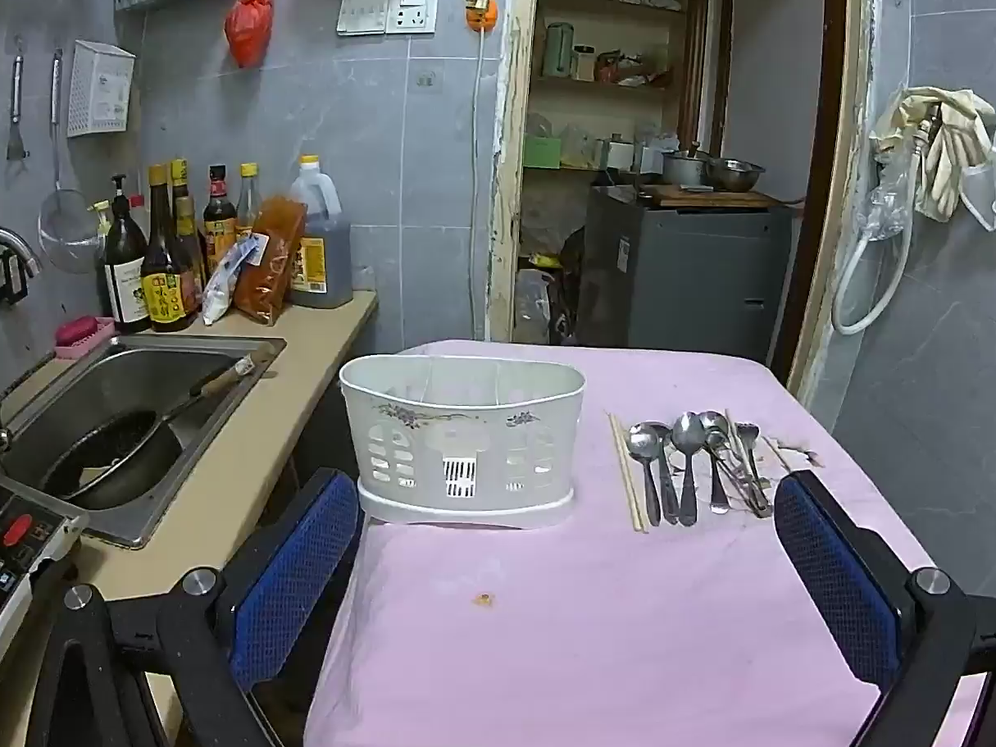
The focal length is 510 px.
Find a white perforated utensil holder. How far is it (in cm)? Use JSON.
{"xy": [461, 439], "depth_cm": 35.1}
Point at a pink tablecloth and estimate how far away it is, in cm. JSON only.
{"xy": [591, 646], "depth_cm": 28.9}
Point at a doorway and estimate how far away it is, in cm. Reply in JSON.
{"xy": [681, 88], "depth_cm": 197.0}
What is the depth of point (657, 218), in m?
1.261
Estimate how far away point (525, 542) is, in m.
0.381
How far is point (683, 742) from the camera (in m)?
0.215
